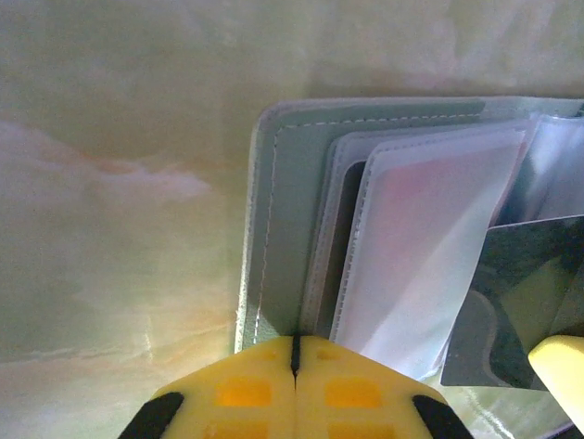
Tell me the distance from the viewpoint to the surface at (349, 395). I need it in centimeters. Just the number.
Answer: 6.4
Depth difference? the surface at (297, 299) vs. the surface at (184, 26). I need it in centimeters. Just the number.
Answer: 3.3
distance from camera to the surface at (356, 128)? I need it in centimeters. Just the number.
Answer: 7.6
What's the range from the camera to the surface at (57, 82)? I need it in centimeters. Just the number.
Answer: 5.1
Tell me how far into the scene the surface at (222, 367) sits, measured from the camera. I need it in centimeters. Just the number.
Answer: 7.3
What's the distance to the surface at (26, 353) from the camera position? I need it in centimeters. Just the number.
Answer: 6.7
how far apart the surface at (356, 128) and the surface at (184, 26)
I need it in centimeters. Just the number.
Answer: 3.8
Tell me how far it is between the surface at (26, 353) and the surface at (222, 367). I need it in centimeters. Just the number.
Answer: 3.6
